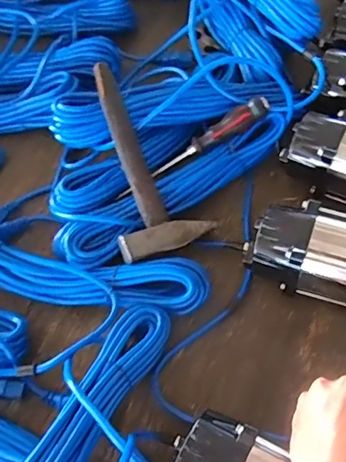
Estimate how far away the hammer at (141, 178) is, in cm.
59.3
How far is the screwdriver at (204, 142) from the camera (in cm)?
63.4
